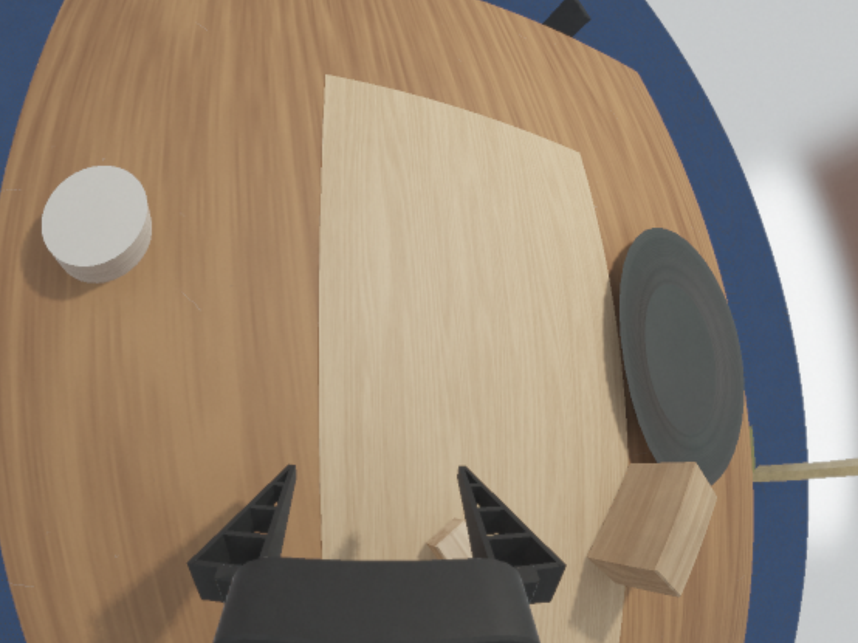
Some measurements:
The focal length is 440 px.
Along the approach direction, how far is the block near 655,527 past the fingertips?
1.0 inches.
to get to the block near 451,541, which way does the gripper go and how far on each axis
1.5 inches right, then 2.3 inches down, then 0.7 inches forward.
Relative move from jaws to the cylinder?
5.1 inches left, then 4.0 inches up, then 1.4 inches forward.
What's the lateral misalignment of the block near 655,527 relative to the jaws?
7.0 inches right.
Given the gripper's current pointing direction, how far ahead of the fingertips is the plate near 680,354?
6.4 inches.
